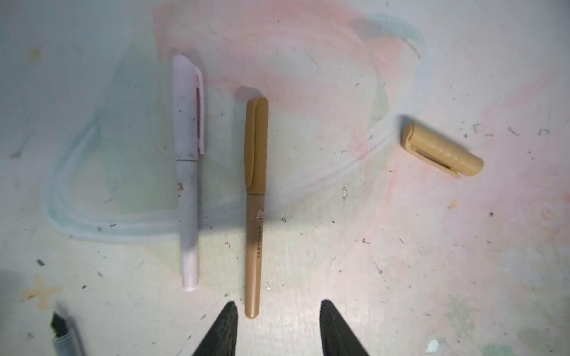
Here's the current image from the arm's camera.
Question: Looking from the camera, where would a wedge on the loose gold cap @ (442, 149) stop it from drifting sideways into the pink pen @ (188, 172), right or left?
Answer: left

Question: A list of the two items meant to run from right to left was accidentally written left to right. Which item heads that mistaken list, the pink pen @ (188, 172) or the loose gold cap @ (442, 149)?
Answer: the pink pen

